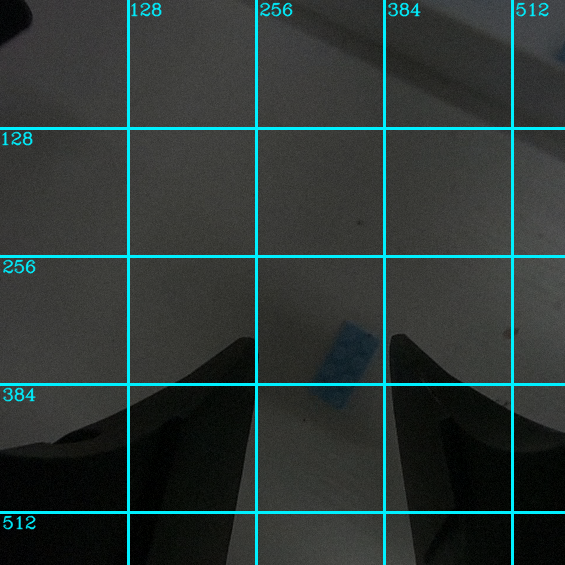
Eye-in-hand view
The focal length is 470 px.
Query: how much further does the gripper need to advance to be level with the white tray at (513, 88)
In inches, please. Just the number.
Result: 3
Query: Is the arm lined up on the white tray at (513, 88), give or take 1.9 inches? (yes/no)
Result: No
